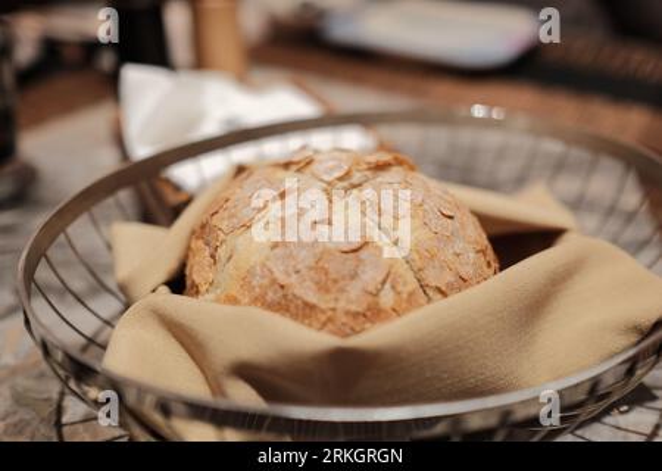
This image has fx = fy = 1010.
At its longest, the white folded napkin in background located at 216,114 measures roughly 182 millimetres.
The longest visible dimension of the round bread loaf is 135 millimetres.
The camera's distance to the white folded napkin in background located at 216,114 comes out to 744 millimetres.
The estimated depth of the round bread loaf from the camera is 457 millimetres.
